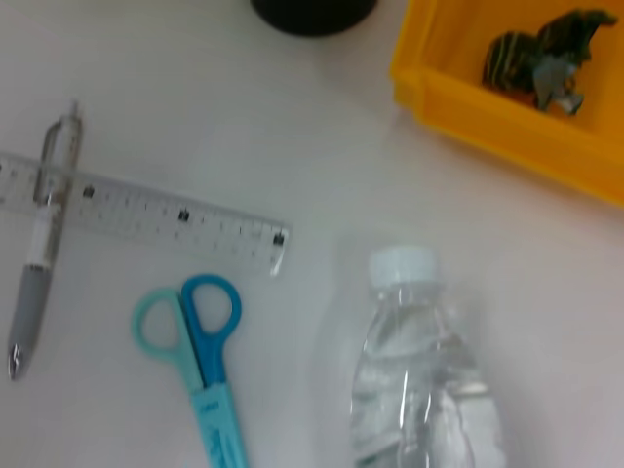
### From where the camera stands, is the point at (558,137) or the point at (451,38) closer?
the point at (558,137)

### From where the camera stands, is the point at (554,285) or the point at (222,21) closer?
the point at (554,285)

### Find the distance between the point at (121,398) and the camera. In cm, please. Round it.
approximately 28 cm

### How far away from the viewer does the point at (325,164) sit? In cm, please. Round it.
approximately 31 cm

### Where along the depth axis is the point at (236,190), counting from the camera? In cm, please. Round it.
approximately 31 cm

